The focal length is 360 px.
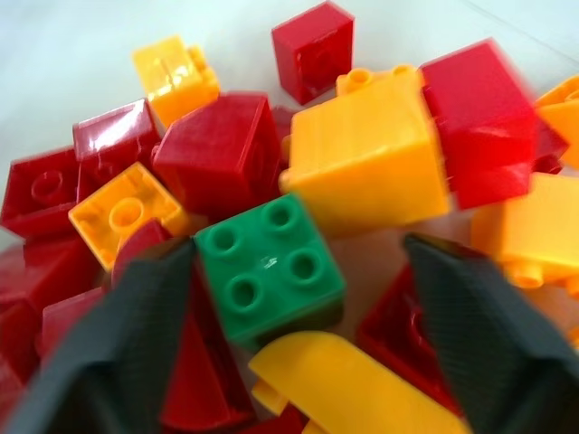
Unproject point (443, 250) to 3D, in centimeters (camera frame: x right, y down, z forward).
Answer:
(3.6, 0.8, 7.9)

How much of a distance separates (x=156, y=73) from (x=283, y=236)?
8.2cm

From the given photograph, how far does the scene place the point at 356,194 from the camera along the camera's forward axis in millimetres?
96

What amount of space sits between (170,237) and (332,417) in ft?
0.20

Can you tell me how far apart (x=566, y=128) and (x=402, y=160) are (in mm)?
70

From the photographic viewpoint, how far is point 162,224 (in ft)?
0.33

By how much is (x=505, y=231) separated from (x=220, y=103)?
0.09m

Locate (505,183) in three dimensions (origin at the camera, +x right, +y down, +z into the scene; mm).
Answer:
(59, -9, 94)

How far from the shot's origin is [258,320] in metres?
0.08

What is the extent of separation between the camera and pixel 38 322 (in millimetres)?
101

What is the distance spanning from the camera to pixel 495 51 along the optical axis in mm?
96

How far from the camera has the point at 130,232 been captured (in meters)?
0.11

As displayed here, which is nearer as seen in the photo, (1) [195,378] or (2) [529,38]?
(1) [195,378]

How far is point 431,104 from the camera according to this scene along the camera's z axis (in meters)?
0.10

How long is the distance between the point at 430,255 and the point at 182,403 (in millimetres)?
68

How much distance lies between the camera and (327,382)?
82mm

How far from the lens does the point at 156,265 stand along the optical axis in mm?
76

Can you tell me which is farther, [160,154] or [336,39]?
[336,39]

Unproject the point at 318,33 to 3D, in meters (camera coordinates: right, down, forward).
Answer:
(0.014, -0.073, 0.140)

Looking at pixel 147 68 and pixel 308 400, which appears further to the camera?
pixel 147 68

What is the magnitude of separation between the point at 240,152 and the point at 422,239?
0.173ft
